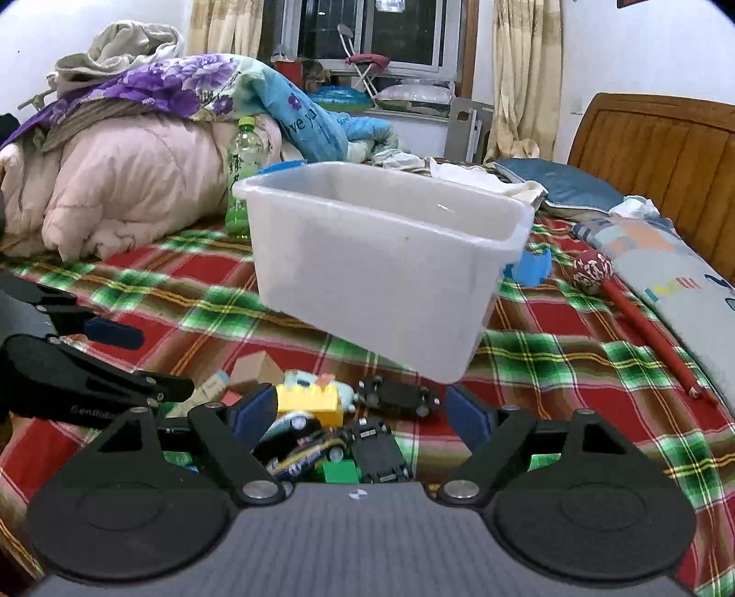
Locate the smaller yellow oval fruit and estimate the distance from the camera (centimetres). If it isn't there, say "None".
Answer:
None
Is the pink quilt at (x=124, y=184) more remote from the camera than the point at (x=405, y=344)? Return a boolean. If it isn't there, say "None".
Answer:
True
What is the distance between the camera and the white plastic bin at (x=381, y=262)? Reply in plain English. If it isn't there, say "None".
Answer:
The camera is 25.7 centimetres from the white plastic bin at (x=381, y=262).
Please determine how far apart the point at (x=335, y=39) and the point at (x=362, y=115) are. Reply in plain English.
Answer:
It comes to 101.2 centimetres.
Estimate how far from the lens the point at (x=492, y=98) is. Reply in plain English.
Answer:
That's 170.6 centimetres.
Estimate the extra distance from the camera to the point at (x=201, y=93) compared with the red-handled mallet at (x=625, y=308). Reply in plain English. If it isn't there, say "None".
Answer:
Around 8.8 centimetres deeper.
